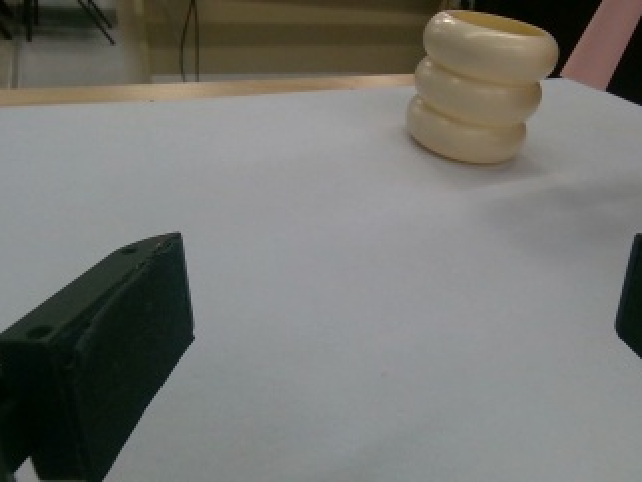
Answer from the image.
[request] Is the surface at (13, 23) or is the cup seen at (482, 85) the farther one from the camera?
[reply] the surface at (13, 23)
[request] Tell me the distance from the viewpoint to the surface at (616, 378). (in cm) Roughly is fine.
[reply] 18 centimeters
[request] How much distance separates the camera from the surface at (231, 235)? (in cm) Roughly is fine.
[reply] 24 centimeters
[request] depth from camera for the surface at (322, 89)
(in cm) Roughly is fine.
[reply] 49 centimeters
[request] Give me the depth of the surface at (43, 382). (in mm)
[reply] 60 millimeters
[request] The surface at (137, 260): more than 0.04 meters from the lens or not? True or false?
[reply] true
